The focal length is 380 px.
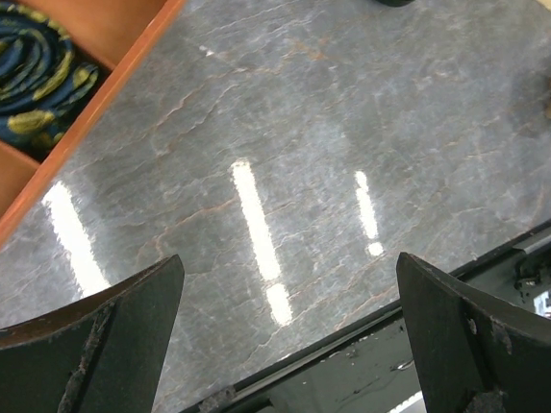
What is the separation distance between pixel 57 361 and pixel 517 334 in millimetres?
89

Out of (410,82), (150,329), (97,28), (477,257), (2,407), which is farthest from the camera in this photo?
(477,257)

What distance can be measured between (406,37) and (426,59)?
37mm

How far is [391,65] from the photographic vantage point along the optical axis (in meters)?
0.420

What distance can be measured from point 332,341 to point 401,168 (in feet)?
0.714

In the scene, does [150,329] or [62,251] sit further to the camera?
[62,251]

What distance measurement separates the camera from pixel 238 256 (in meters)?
0.372

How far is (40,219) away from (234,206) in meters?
0.158

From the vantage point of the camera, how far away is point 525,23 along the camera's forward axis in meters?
0.500

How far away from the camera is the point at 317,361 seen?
0.422 m

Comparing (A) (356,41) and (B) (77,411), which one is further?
(A) (356,41)

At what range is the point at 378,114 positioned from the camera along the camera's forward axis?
0.419 metres

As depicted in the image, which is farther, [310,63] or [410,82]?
[410,82]

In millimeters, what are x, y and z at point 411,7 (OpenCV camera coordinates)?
(154, -226, 423)

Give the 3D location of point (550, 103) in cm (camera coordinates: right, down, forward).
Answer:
(40.4, -15.2, 53.4)

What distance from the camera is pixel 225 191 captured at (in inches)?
14.18

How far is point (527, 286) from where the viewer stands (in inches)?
21.58

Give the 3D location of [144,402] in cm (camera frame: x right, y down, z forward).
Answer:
(-3.9, 5.9, 11.3)

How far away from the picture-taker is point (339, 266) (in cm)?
42.0

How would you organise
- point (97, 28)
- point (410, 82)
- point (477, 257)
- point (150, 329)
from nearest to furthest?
point (150, 329)
point (97, 28)
point (410, 82)
point (477, 257)

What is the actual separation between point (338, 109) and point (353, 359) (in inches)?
11.42

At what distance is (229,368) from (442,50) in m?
0.437

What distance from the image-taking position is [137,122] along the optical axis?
1.066 ft
